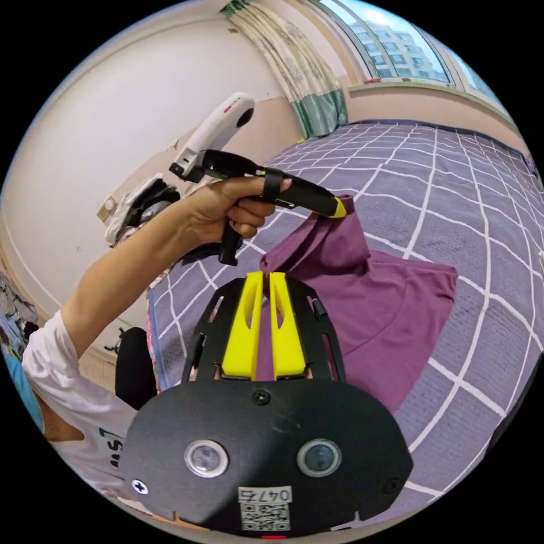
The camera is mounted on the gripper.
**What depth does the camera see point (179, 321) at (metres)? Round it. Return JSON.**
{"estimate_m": 0.40}

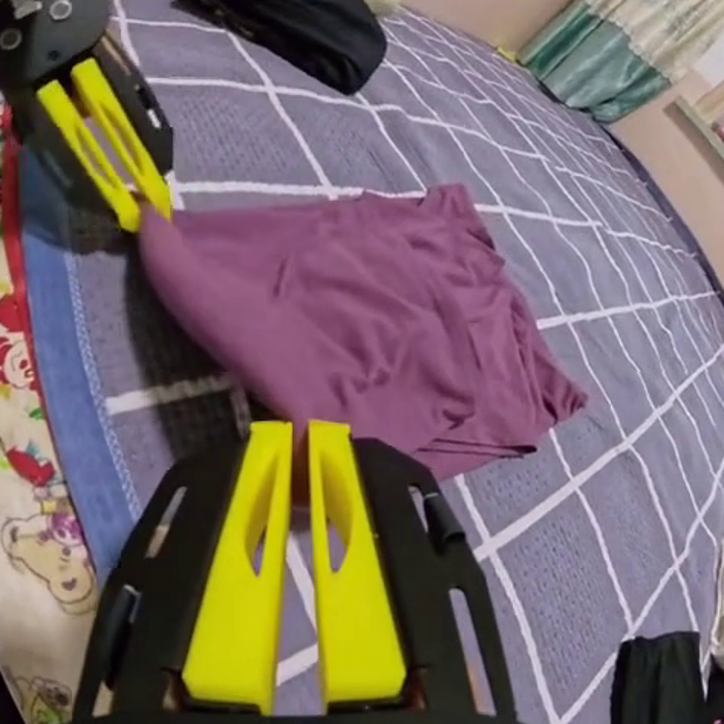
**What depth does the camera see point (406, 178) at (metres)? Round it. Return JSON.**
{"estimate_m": 0.51}

